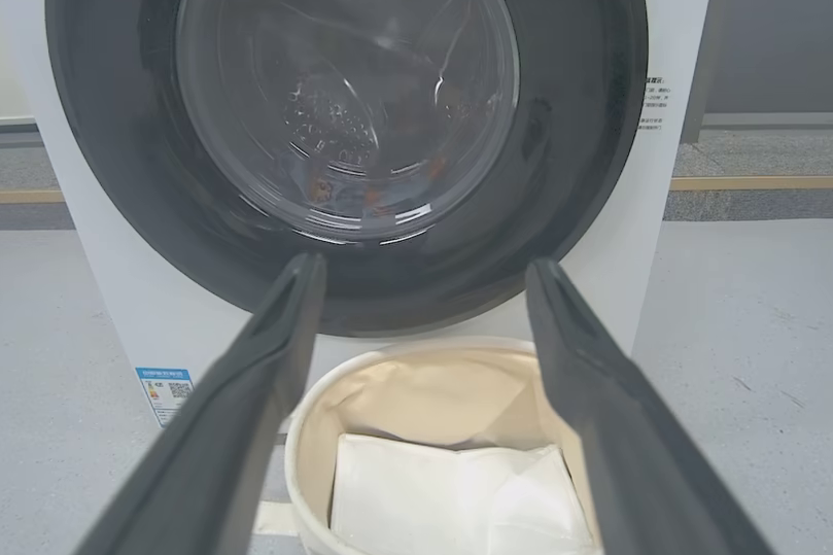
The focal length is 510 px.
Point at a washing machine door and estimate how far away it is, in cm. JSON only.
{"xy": [95, 113], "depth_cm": 41.9}
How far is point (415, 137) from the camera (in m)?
0.497
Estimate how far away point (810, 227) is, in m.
1.201
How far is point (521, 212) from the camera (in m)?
0.461
